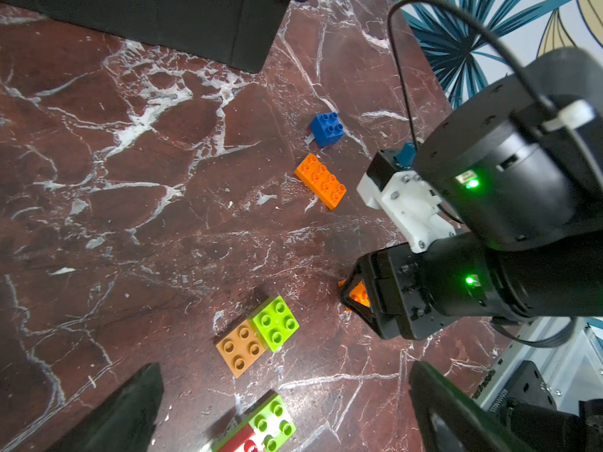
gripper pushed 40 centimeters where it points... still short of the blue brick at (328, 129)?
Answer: No
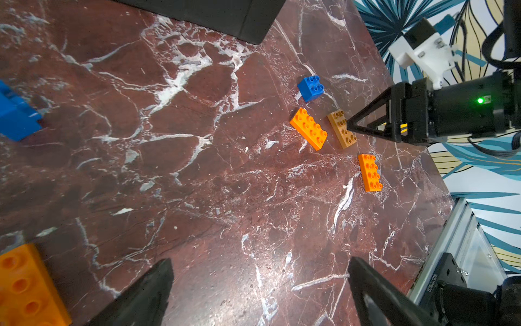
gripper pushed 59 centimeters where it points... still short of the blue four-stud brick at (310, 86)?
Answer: No
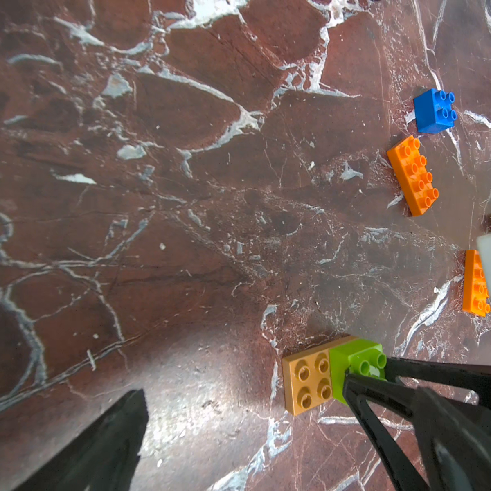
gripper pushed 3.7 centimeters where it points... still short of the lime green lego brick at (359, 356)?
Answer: Yes
